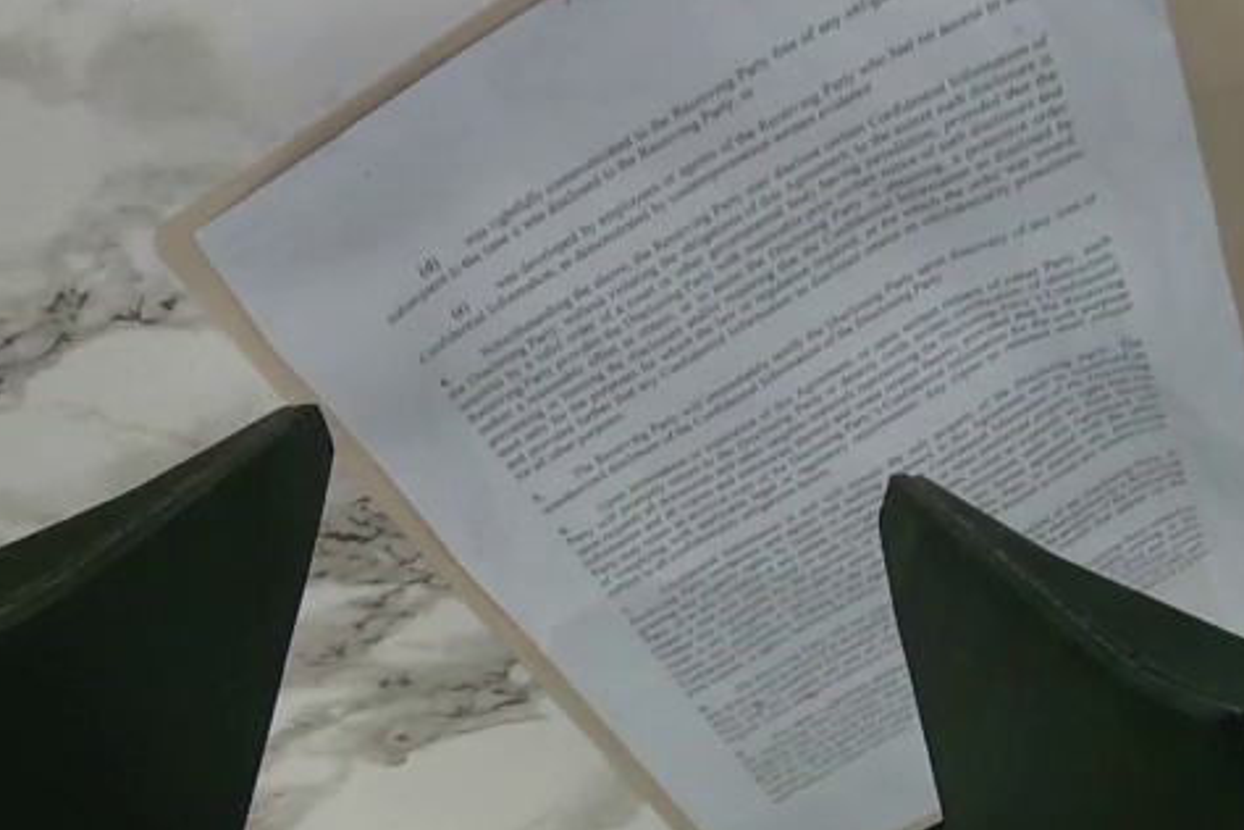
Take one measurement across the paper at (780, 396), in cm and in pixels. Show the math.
Real size ≈ 21.9 cm
Endpoints: (475, 576), (1195, 153)
Size in pixels = √((1195 - 475)² + (576 - 153)²) = 835 px
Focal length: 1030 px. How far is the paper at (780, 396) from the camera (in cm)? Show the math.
Depth = focal length × real size / size in pixels = 1030 × 21.9 / 835 = 27.0 cm
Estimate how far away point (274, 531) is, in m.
0.134
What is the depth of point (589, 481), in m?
0.274
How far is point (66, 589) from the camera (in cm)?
9.1
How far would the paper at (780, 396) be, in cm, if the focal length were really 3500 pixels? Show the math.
Depth = focal length × real size / size in pixels = 3500 × 21.9 / 835 = 91.8 cm
